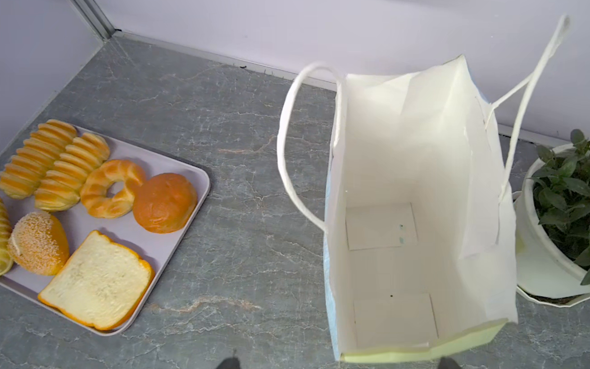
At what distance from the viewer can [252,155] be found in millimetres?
574

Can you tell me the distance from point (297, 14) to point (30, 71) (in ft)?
1.867

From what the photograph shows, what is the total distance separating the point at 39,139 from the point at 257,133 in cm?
38.1

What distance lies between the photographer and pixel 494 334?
0.155m

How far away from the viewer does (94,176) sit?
0.570 m

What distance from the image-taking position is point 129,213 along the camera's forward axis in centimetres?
55.5

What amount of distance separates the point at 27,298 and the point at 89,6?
0.608 meters

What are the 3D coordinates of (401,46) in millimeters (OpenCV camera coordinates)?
(186, -222, 516)

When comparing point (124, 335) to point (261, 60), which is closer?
point (124, 335)

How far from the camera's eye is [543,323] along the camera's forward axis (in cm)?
36.3

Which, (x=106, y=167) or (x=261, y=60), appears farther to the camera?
(x=261, y=60)

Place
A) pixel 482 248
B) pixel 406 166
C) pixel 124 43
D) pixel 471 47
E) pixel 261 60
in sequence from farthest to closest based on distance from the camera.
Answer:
pixel 124 43 → pixel 261 60 → pixel 471 47 → pixel 406 166 → pixel 482 248

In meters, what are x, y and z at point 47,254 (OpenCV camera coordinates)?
(-0.358, 0.100, 0.500)

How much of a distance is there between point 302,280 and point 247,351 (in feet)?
0.380

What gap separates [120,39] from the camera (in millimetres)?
796

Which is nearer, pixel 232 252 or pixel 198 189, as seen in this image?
pixel 232 252

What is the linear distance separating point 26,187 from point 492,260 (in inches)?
27.74

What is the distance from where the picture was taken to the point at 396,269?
1.406 feet

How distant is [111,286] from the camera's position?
477mm

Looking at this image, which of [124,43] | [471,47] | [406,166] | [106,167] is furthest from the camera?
[124,43]

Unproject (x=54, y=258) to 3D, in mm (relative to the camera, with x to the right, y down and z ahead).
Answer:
(-352, 106, 503)

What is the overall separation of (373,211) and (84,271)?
445mm

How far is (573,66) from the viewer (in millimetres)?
411
